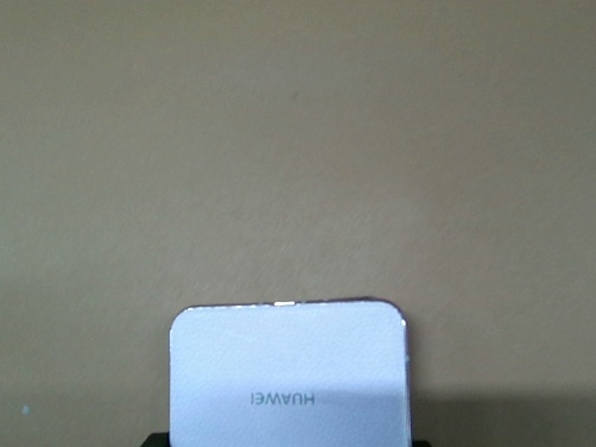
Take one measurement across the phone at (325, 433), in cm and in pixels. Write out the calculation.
Real size ≈ 7.2 cm
Opposite edges: (170, 433), (410, 433)
Size in the image = 410 - 170 = 240 px
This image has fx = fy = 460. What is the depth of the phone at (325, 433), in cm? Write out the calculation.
Depth = focal length * real size / size in the image = 460 * 7.2 / 240 = 13.8 cm
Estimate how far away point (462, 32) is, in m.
0.17
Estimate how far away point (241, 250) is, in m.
0.17
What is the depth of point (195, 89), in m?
0.18
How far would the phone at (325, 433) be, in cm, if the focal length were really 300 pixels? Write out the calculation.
Depth = focal length * real size / size in the image = 300 * 7.2 / 240 = 9.0 cm
